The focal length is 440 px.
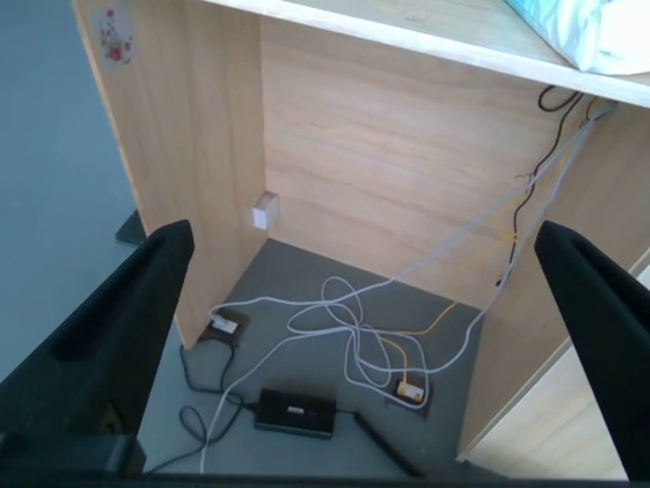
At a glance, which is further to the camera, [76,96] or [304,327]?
[76,96]

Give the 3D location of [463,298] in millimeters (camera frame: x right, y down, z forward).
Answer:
(433, 171, 1368)

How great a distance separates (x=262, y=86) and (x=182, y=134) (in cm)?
30.9

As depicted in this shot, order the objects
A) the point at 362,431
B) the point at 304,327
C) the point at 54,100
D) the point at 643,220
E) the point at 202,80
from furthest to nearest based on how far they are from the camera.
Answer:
the point at 54,100 > the point at 304,327 > the point at 362,431 > the point at 202,80 > the point at 643,220

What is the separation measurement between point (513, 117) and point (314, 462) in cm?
92.6

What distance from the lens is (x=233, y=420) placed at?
3.806 feet

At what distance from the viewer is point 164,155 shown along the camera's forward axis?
2.781 feet

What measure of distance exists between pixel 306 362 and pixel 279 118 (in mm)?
668

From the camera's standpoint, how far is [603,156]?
2.590 feet

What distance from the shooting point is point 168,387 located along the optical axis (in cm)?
121.8

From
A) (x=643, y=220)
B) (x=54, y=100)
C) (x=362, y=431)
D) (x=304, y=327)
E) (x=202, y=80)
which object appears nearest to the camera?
(x=643, y=220)

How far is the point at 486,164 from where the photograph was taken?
1.037m

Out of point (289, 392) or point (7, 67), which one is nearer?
point (289, 392)

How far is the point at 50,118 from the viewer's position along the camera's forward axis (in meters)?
1.982

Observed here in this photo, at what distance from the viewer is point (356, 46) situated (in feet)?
3.129

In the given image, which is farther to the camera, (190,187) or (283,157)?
(283,157)

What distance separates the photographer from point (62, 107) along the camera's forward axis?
2.033 meters

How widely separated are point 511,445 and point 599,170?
0.591m

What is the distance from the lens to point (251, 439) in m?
1.130

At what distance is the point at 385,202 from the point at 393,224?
0.077 metres

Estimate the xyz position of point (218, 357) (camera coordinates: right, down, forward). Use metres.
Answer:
(-0.298, 0.323, 1.278)

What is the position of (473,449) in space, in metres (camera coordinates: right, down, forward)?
(0.349, 0.480, 1.025)

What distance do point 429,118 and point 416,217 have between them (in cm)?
30.0
